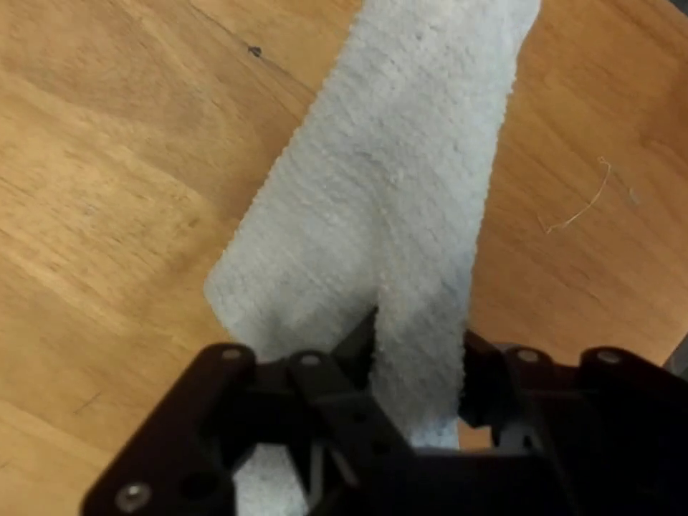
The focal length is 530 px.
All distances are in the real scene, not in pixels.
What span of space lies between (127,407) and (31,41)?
19.3 cm

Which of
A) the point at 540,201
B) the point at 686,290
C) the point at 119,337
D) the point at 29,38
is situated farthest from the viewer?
the point at 686,290

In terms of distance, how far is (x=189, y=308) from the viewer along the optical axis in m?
0.279

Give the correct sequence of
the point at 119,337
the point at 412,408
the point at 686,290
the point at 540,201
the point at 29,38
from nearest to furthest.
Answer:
the point at 412,408
the point at 29,38
the point at 119,337
the point at 540,201
the point at 686,290

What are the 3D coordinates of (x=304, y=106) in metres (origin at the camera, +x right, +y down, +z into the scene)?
(-0.020, -0.078, 0.268)

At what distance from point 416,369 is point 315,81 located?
0.176 m

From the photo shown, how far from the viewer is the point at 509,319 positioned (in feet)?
1.019

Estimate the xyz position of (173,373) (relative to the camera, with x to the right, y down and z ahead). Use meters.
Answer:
(-0.094, 0.064, 0.284)

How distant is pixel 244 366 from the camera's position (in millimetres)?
116

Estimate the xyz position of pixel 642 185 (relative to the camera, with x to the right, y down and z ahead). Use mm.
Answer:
(166, -40, 307)

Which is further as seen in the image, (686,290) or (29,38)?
(686,290)

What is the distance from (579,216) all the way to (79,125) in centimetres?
27.0

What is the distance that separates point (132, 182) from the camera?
0.261 m

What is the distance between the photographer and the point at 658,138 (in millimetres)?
303

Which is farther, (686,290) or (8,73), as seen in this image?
(686,290)

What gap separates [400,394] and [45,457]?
0.867ft

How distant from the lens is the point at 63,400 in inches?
10.89

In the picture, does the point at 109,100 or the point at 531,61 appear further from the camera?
the point at 531,61

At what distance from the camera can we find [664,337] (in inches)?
12.96

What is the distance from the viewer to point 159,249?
0.270m

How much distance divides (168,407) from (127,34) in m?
0.213

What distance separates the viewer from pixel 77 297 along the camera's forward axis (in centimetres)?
26.7

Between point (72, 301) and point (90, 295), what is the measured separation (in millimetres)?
10
